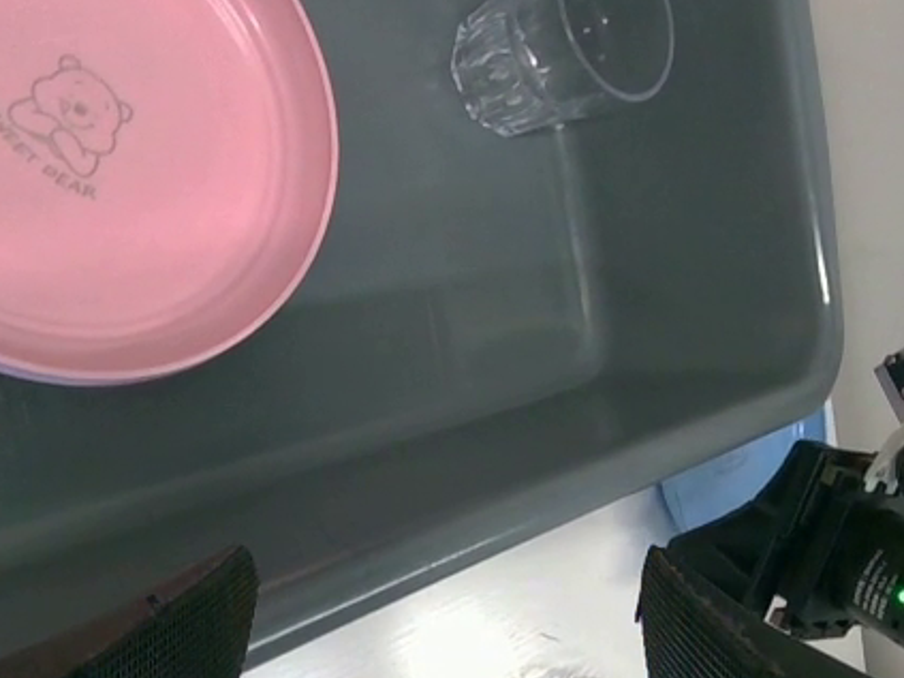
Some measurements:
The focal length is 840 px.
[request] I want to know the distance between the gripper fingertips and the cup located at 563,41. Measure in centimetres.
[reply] 32.6cm
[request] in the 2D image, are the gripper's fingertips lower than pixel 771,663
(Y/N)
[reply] N
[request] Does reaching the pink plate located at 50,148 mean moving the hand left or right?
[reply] left
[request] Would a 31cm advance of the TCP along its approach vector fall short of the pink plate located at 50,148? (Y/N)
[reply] N
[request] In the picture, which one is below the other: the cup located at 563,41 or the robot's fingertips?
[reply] the robot's fingertips
